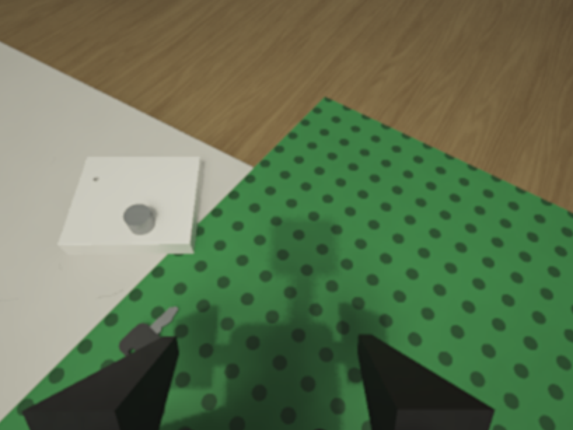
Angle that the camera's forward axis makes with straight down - 34 degrees
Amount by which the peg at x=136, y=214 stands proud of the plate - 12 millimetres
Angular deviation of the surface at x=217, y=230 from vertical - 90 degrees
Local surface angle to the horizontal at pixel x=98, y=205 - 0 degrees
